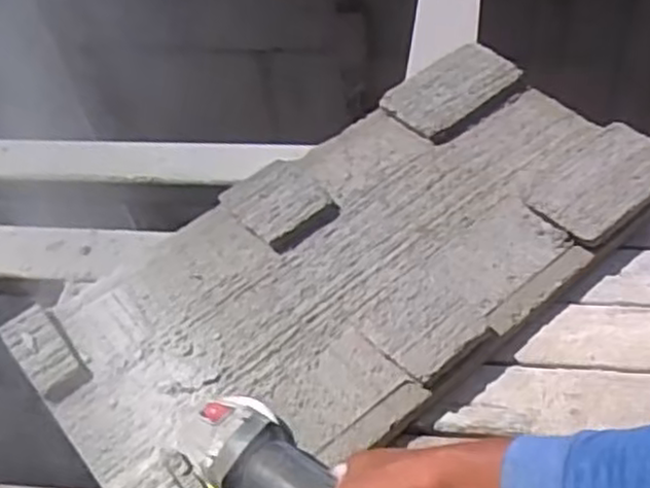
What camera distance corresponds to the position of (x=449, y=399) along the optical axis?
0.735 metres

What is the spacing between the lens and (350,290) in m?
0.793

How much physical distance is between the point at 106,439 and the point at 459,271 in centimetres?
39.0

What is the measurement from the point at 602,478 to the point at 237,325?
0.442 metres

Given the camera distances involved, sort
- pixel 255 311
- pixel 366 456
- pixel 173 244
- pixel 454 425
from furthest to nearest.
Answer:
pixel 173 244 → pixel 255 311 → pixel 454 425 → pixel 366 456

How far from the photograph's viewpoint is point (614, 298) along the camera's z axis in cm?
78.8

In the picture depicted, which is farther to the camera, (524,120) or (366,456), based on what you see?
(524,120)

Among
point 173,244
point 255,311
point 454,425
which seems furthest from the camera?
point 173,244

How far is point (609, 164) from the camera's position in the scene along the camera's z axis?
847 mm

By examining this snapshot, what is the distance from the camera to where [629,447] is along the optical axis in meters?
0.426

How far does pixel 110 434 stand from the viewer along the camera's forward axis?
71.2 centimetres

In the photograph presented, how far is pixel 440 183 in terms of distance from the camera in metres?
0.887

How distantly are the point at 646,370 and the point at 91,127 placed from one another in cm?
186.9

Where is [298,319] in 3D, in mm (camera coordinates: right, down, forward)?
(-27, 79, 780)

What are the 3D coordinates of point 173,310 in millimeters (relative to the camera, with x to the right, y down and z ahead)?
(-161, 71, 805)

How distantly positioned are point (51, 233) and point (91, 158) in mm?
136

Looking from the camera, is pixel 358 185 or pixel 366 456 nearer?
pixel 366 456

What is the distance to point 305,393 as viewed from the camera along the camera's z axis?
0.717 metres

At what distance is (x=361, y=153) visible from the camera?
937 millimetres

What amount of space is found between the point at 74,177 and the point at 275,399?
18.21 inches

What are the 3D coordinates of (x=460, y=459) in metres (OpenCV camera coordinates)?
(0.093, 0.148, 0.505)

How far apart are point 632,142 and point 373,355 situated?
1.331 feet
